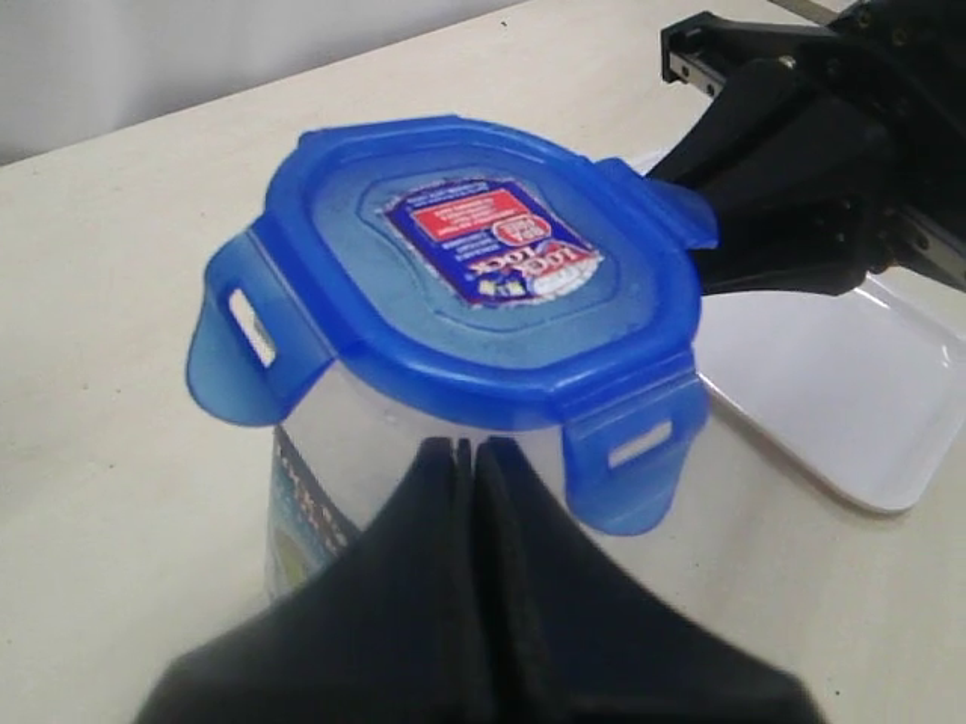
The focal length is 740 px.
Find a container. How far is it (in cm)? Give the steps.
Location: (455, 278)
Edge pixels: (187, 378), (700, 296)
Size in the image = sqrt((700 - 187)^2 + (378 - 296)^2) = 520 px
Physical size ≈ 9.6 cm
Distance from the camera = focal length * physical size / size in the image = 740 * 9.6 / 520 = 13.7 cm
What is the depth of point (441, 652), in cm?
6.0
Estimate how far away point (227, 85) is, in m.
0.50
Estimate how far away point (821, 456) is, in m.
0.37
